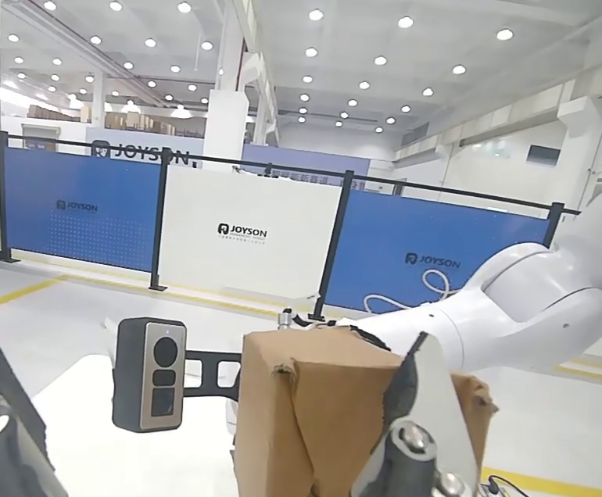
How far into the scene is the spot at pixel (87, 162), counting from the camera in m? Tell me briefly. Looks like 2.91 meters.
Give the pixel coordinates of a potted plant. I can't see the potted plant here.
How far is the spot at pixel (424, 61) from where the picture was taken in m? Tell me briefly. I'd say 6.49 meters.
